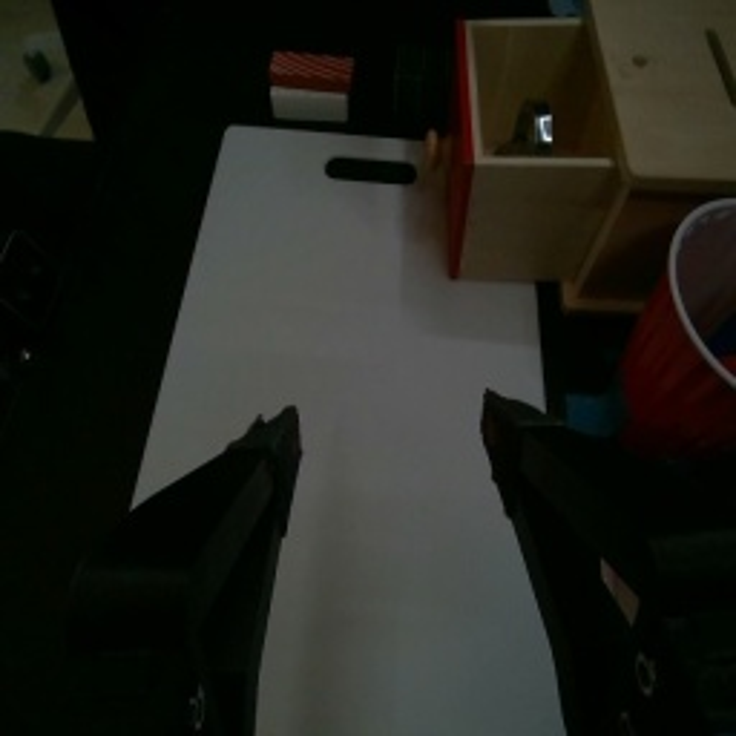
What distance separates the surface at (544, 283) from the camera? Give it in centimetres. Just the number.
35.8
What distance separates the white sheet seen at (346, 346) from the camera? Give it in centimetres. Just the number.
33.1
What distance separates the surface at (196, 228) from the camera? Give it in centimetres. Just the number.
37.8
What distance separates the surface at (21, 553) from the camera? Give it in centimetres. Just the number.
27.1
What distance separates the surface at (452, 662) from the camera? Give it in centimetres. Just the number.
25.0
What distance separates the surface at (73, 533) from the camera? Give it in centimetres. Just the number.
27.6
